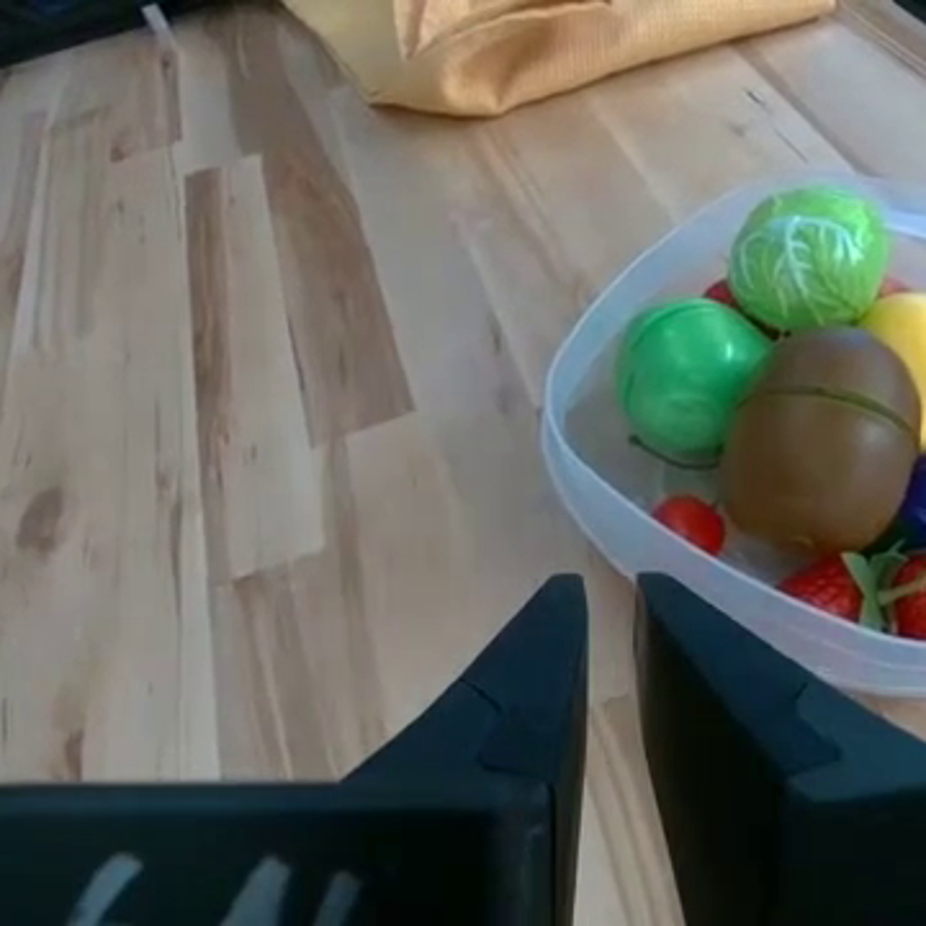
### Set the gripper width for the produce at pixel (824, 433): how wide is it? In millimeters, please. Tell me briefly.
For the produce at pixel (824, 433), the width is 47 mm.

